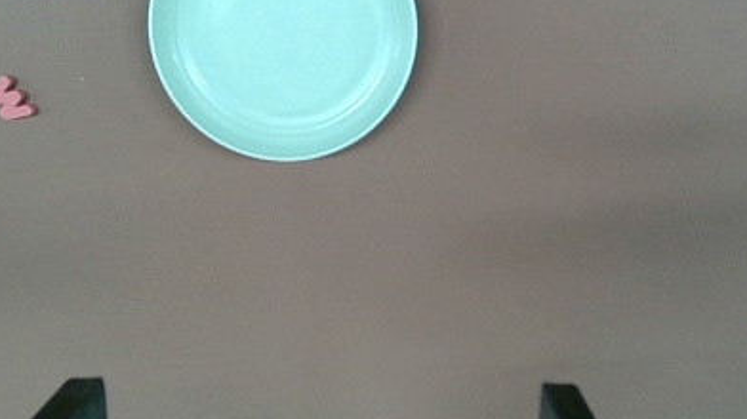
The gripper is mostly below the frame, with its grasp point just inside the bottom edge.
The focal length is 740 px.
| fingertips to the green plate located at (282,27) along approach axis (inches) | 16.4 |
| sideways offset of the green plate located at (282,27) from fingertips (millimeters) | 58 left |
